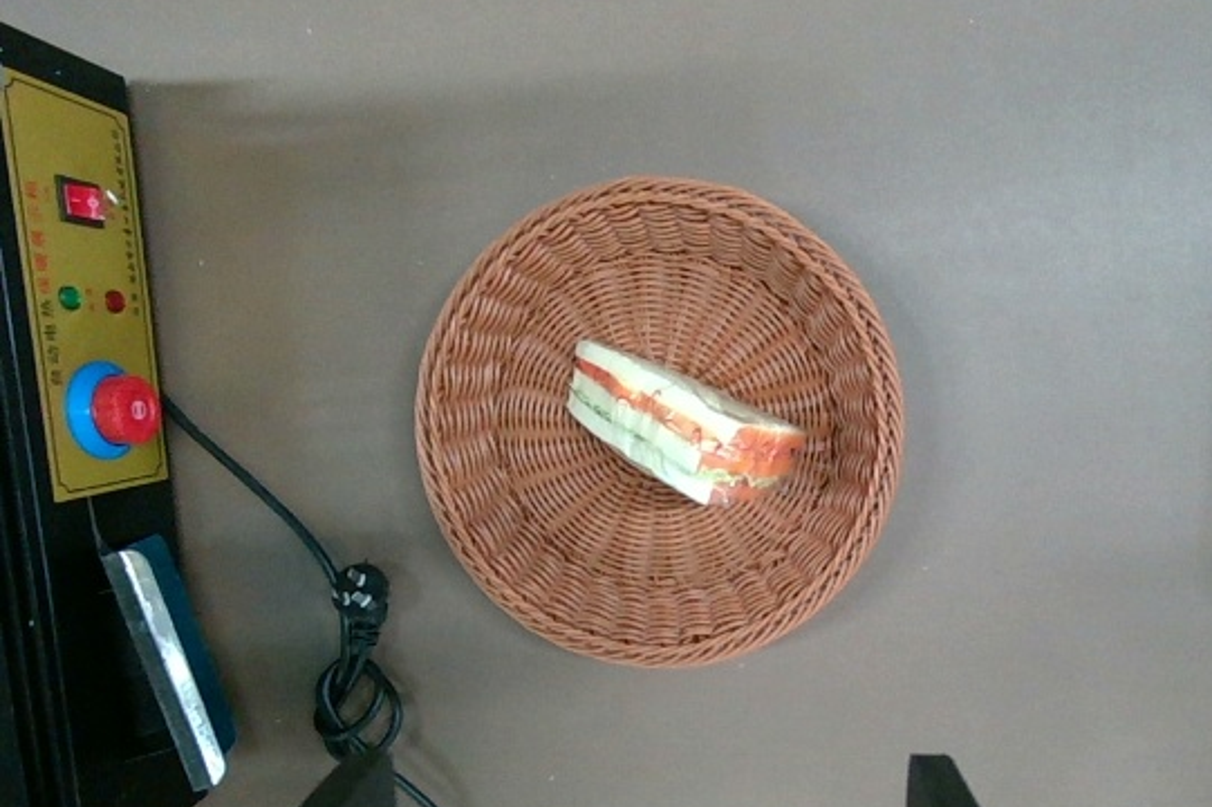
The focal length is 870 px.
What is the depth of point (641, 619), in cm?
55.9
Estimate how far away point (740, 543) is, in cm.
56.6
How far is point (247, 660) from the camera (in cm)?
60.7
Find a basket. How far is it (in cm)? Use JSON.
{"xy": [695, 276], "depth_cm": 54.1}
